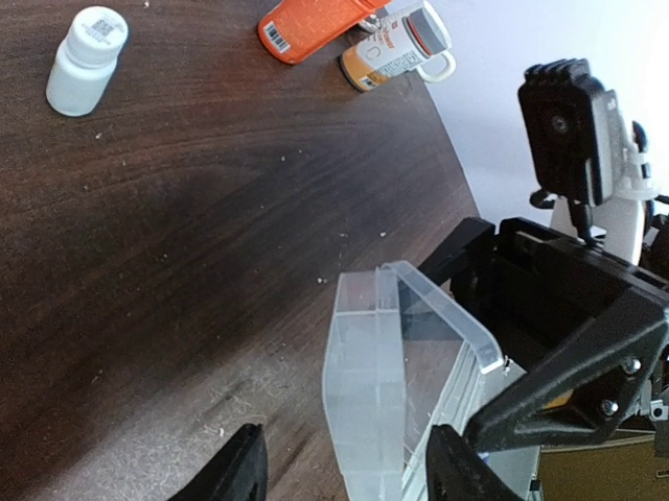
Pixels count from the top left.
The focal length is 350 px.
I'd like the distance from the camera to point (618, 362). Report lengths in cm. Reply in plain English. 9 cm from the camera.
Quick one: depth of point (61, 91)? Report lengths in cm. Reply in plain English. That's 11 cm.
Checking: how far is point (99, 166) from my camera right now? Report lengths in cm. Reply in plain English. Roughly 14 cm.
how far away is point (455, 200) from the camera in this shot
Report lengths in cm. Reply in plain English. I'd say 52 cm.
Estimate the distance between the camera and point (392, 418). Report lengths in cm. Reply in plain English. About 9 cm from the camera.
Order point (453, 30) and point (64, 99) by distance to the camera: which is closest? Reply in plain English. Point (64, 99), I think.
